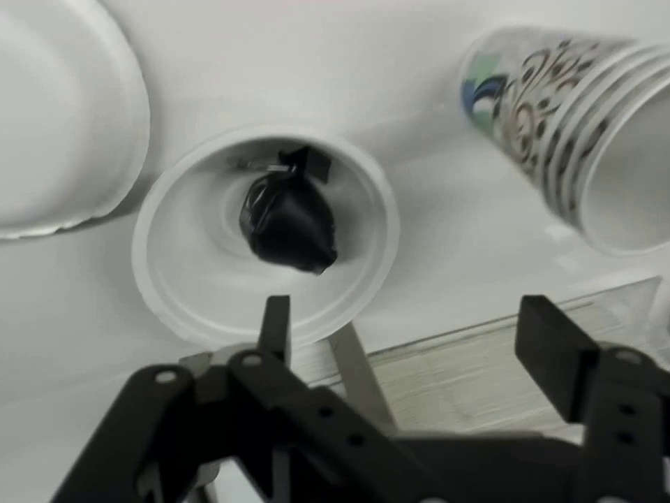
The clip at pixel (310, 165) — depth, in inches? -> Its depth is about 11.7 inches.
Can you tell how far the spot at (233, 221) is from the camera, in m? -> 0.325 meters, roughly.
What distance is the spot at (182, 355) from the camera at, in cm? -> Roughly 38.4 centimeters from the viewpoint.
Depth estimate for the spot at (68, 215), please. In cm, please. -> It's about 26.9 centimeters away.
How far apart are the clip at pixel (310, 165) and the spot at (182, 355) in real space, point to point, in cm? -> They're about 18.6 centimeters apart.
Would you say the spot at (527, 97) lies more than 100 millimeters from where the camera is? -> Yes
